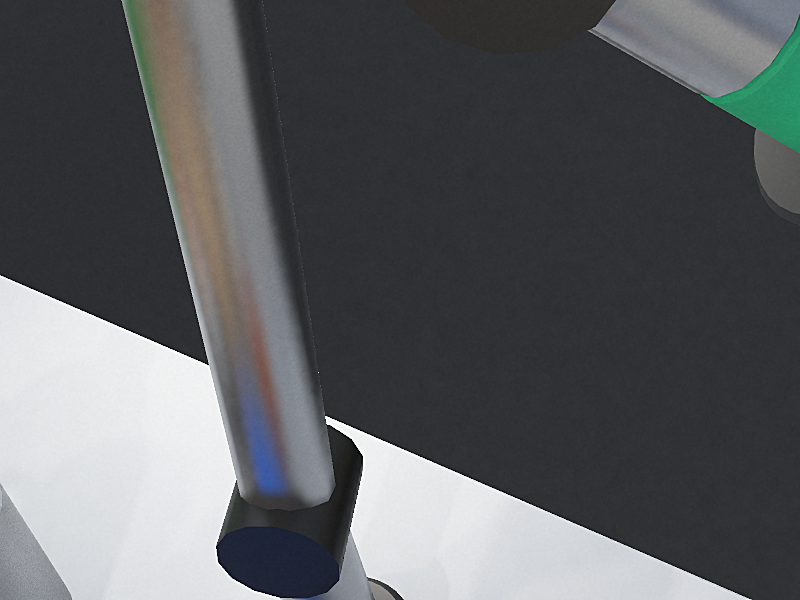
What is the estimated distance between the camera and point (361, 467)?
1.831 ft

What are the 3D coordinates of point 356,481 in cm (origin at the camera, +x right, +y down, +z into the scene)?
(-1.9, 7.9, 54.7)

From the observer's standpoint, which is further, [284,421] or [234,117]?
[284,421]

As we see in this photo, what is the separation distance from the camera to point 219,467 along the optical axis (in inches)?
29.51

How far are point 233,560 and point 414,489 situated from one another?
199 mm

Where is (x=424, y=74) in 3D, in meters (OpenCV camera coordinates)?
(0.045, -0.416, 2.330)

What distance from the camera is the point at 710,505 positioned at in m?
1.535

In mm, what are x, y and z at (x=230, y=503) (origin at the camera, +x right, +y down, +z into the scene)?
(-72, 86, 535)

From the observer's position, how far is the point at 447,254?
1.956 metres

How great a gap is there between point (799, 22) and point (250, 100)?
0.528 ft

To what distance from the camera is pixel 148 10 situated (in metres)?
0.352

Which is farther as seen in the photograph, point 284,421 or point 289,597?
point 289,597

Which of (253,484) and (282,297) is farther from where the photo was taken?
(253,484)

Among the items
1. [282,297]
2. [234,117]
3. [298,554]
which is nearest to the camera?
[234,117]

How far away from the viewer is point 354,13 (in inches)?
99.83

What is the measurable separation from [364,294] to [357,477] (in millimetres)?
1379

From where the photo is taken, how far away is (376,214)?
205.9cm

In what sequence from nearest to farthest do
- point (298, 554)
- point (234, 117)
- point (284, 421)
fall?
point (234, 117)
point (284, 421)
point (298, 554)

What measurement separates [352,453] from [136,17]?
24.7cm

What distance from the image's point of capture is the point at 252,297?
1.405 feet

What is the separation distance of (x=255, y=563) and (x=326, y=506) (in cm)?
3.9

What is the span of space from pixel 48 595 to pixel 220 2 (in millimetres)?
413

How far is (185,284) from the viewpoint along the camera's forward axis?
2019 mm
